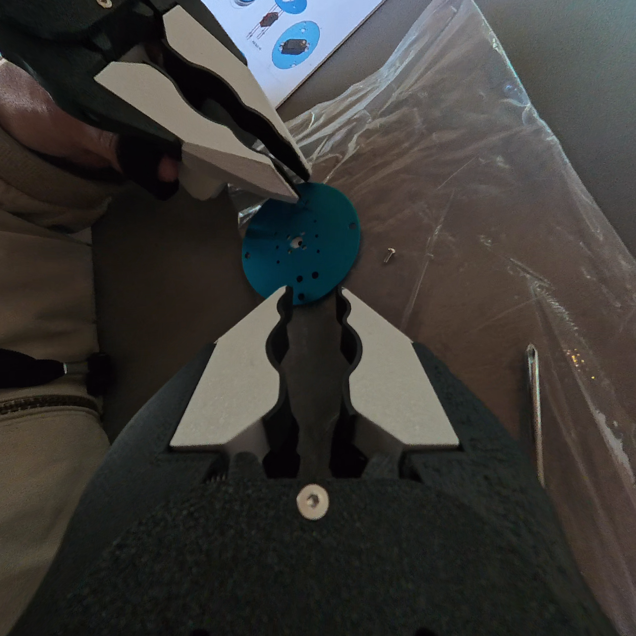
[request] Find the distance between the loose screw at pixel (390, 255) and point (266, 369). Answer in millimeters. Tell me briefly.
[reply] Approximately 99mm.
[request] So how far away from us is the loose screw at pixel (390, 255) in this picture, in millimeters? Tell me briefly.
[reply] 148mm or so.
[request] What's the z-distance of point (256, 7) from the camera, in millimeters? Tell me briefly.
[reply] Looks like 224mm.
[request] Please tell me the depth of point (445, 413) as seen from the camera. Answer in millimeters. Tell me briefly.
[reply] Estimated at 70mm.
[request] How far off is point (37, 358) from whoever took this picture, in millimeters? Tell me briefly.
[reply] Somewhere near 167mm.
